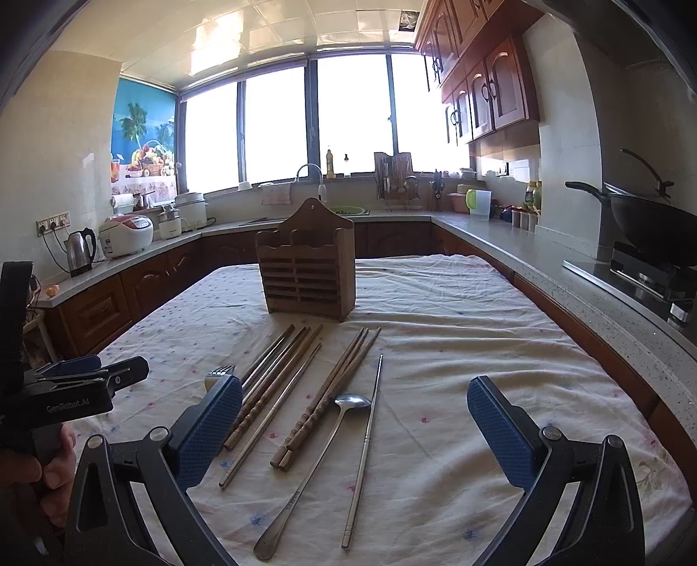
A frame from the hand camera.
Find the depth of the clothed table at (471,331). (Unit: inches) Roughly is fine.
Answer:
14 in
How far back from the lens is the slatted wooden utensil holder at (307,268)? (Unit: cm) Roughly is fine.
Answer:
39 cm
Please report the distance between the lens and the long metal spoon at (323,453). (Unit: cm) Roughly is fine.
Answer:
19 cm
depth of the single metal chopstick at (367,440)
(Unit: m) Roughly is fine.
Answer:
0.20 m
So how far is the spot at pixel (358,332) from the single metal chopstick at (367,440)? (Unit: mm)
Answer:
182 mm
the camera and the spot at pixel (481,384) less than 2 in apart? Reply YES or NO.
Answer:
NO
